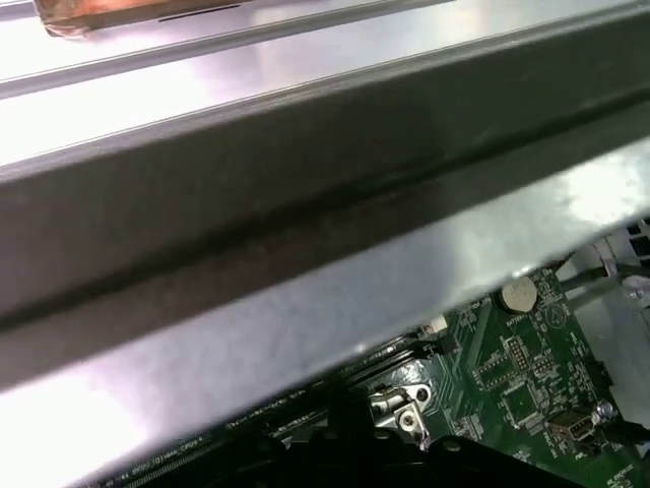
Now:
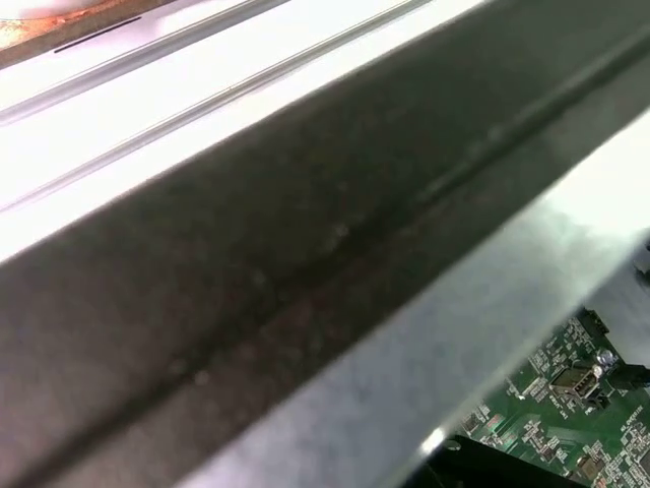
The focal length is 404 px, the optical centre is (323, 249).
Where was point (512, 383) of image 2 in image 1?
[509, 411]
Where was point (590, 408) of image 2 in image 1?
[581, 453]
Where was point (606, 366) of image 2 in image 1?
[604, 418]
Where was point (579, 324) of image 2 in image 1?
[585, 372]
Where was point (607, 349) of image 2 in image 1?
[609, 402]
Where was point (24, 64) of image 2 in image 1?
[132, 26]
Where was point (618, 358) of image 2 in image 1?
[617, 413]
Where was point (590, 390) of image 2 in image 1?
[585, 434]
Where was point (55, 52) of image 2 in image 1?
[159, 21]
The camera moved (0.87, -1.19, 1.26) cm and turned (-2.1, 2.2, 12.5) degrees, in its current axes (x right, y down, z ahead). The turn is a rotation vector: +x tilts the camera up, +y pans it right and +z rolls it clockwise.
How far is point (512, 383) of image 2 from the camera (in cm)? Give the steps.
In image 1: (509, 411)
Lens distortion: small
Corrected for the turn = (509, 411) rotated by (2.1, -2.2, -12.5) degrees = (516, 351)
Shift in y = 351 − 383 = -32 px
Pixels from centre = 351 − 249 = 102 px
Depth = (focal length × move down − pixels from centre × move ahead) / shift = (404 × (-1.19) − 102 × 1.26) / (-32) = (-480.76 − 128.52) / (-32) = -609.28 / (-32) = 19.0 cm
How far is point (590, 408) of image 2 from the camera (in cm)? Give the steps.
In image 1: (581, 453)
Lens distortion: small
Corrected for the turn = (581, 453) rotated by (2.1, -2.2, -12.5) degrees = (591, 374)
Shift in y = 374 − 408 = -34 px
Pixels from centre = 374 − 249 = 125 px
Depth = (focal length × move down − pixels from centre × move ahead) / shift = (404 × (-1.19) − 125 × 1.26) / (-34) = (-480.76 − 157.5) / (-34) = -638.26 / (-34) = 18.8 cm
